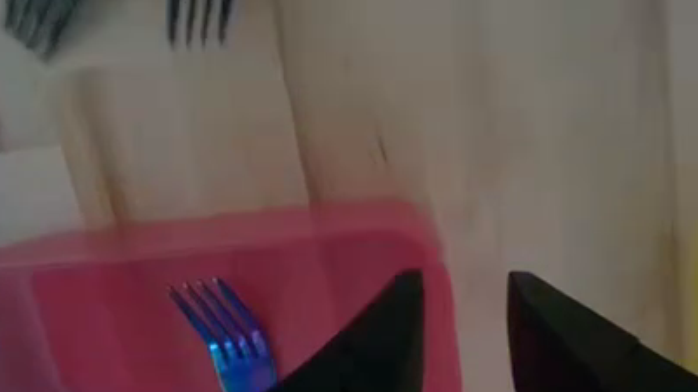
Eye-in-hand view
What horizontal-and-vertical displacement aligns the gripper with the pink bin at (127, 304)? Answer in m. Leave out the unit. Positive means right and down. [-0.134, 0.062]
How far does the hand have to reach forward to get level with the pink bin at (127, 304)? Answer in m. Leave out the unit. 0.106
